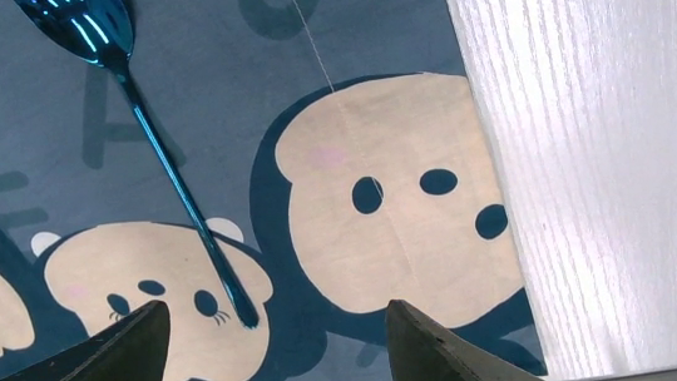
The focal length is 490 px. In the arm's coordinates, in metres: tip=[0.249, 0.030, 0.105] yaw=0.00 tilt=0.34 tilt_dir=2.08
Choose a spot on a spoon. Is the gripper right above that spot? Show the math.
Spoon: at (72, 3)
Where the gripper would land: (312, 176)
Offset right in the picture ≈ -0.087 m
Offset up in the picture ≈ 0.073 m
Picture right, in the arm's axes = (cos(yaw), sin(yaw)) = (cos(0.00), sin(0.00)) = (1.000, 0.000)
Picture up, in the arm's axes = (-sin(yaw), cos(yaw)) = (0.000, 1.000)
Move = offset right × picture right + offset up × picture up = -0.087 × (1.000, 0.000) + 0.073 × (0.000, 1.000) = (-0.087, 0.073) m
Target = tip + move = (0.249, 0.030) + (-0.087, 0.073) = (0.162, 0.103) m
Distance to move = √((-0.087)² + 0.073²) = 0.114 m
Lined up (within 0.02 m)? 0.114 ≥ 0.02, so no
